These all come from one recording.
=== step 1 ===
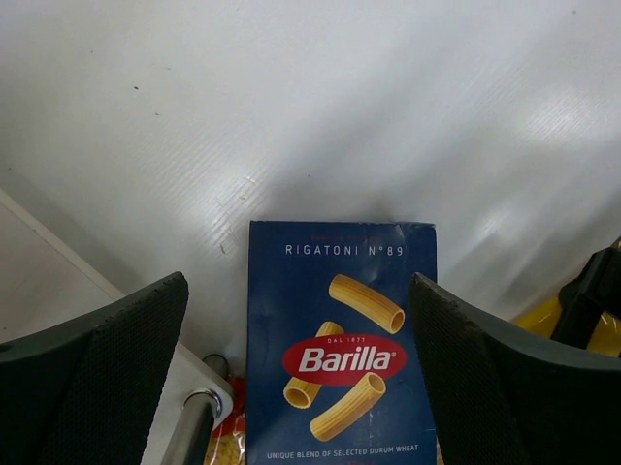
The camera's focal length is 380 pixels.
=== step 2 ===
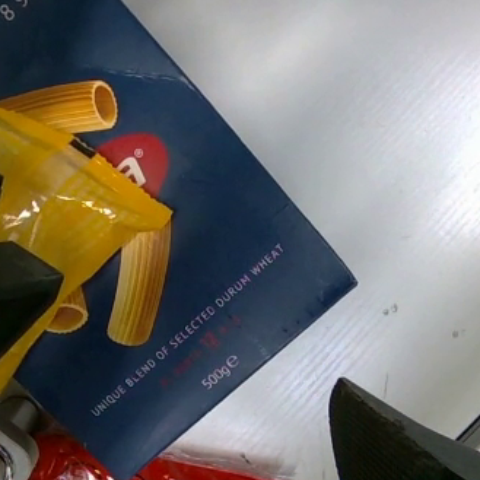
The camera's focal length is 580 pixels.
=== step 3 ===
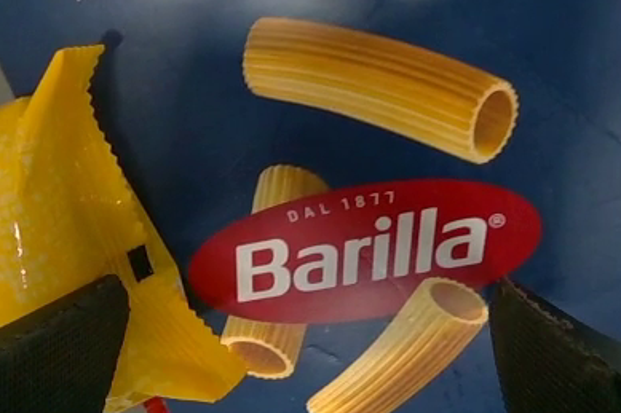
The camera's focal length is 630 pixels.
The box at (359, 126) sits 39 mm from the gripper's fingertips.
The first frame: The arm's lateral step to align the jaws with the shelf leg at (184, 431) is 73 mm left.
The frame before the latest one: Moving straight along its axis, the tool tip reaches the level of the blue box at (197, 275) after 83 mm.
